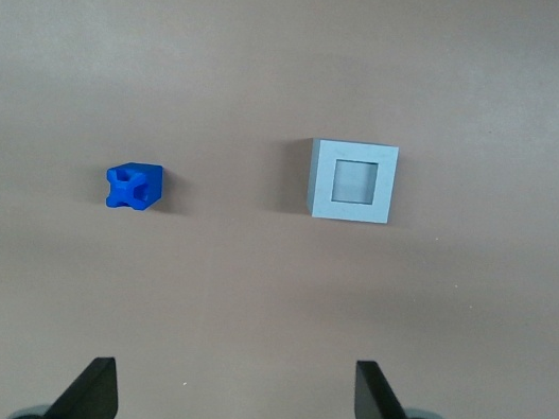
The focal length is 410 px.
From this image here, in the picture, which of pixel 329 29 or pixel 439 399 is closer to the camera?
pixel 329 29

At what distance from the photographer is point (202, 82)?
0.524 meters

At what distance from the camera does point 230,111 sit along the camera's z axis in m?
0.533

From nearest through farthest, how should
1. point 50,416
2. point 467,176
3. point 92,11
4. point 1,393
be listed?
point 50,416 → point 92,11 → point 467,176 → point 1,393

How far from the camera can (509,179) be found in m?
0.563

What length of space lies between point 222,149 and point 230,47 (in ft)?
0.419

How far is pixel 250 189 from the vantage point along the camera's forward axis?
554 mm

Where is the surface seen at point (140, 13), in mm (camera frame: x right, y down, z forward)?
(-172, -243, 504)

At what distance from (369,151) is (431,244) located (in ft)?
0.634

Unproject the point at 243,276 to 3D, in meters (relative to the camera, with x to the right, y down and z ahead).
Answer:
(-0.051, 0.095, 0.578)

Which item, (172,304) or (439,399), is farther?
(439,399)

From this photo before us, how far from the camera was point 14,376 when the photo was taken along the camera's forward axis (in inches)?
23.46

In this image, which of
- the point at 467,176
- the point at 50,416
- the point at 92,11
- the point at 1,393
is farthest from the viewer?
the point at 1,393

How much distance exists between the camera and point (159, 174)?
20.86 inches

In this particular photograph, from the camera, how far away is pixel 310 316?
1.947 feet

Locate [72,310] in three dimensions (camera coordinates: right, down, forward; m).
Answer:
(-0.300, 0.146, 0.579)

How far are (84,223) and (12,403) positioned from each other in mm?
318

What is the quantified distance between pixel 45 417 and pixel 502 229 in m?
0.606

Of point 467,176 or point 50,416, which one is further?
point 467,176

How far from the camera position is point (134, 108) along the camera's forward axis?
0.527 meters

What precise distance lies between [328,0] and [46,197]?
1.476 feet

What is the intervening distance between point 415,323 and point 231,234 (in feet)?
0.981

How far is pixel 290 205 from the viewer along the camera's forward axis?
560 millimetres
